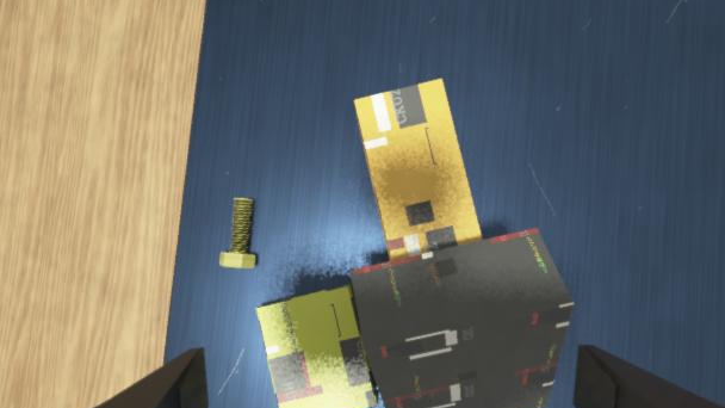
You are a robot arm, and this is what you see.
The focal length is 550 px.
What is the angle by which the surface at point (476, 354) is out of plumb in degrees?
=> 35
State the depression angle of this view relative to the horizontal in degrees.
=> 83
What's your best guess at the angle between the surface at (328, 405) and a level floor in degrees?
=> 0
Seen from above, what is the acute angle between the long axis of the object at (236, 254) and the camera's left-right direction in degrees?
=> 85
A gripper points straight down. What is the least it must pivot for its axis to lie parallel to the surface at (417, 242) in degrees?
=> 90
